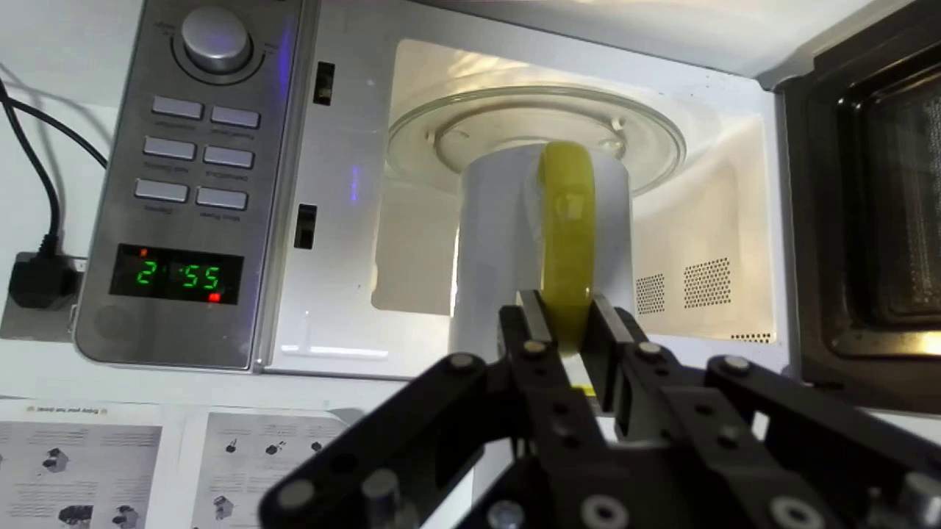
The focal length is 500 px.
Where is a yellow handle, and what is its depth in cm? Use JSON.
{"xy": [567, 173], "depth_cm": 16.3}
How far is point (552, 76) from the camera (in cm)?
35.1
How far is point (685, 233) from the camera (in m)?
0.479
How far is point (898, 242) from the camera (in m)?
0.307
